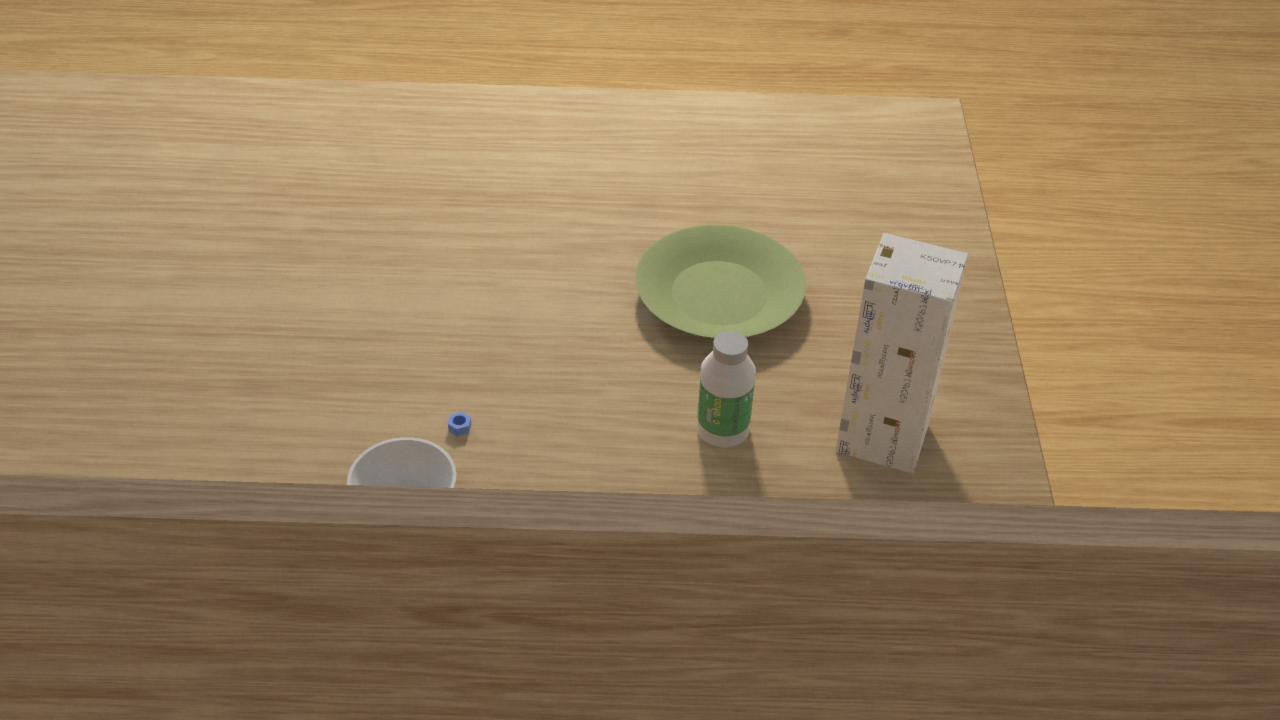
the bottle @ [726, 391] vs the plate @ [720, 280], which is further away plate
Estimate, in the real 3D scene, the distance from the nut @ [459, 419] to the plate @ [720, 280]. Report lengths in metres. Roughly is fine. Digits only. 0.3
I'm wondering how far the point at [750, 520] is from the bottle @ [726, 391]. Report lengths in metres. Roughly is fine. Digits only. 0.7
Distance of the box @ [899, 350] from the lens (metres)? Roughly is fine. Digits only. 1.2
Would you say the nut @ [459, 419] is behind the point at [907, 84], depth-wise, from the camera's view? no
Is the point at [1002, 619] in front of the point at [799, 263], as seen from the camera? yes
farther from camera: the point at [1205, 246] or the point at [750, 520]? point at [1205, 246]
